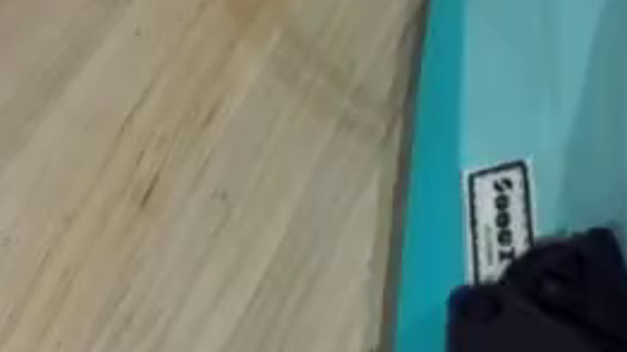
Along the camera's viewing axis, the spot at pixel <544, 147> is 0.20 metres out.
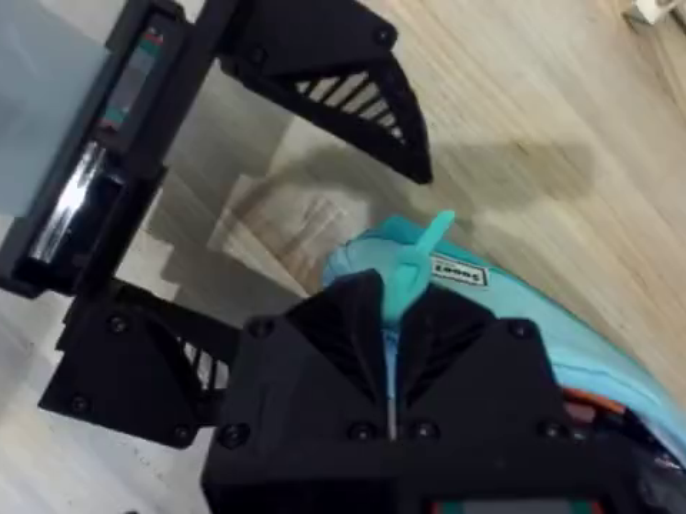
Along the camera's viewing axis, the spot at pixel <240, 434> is 0.13 metres out.
